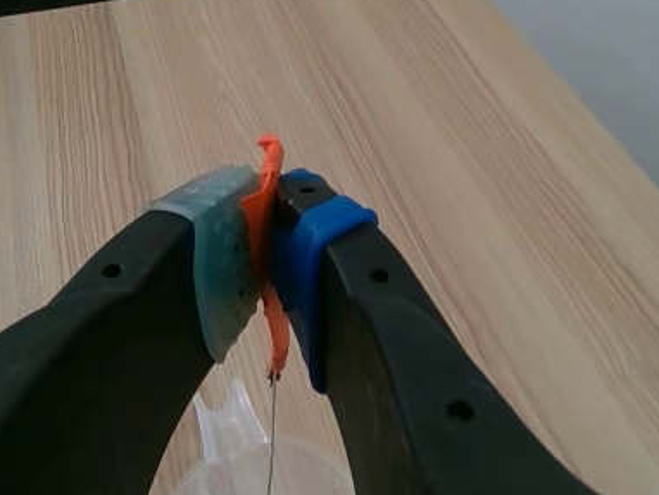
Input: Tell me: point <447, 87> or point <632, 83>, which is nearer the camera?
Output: Looks like point <447, 87>.
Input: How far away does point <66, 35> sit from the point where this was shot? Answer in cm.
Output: Maybe 62.5 cm.
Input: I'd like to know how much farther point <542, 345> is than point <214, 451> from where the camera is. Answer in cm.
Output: Point <542, 345> sits 13.0 cm further back.
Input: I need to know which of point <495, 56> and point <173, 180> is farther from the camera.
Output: The farther one is point <495, 56>.
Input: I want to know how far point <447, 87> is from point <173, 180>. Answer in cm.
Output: About 26.5 cm, straight-line.
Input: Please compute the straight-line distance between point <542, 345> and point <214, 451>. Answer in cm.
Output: Straight line: 23.9 cm.
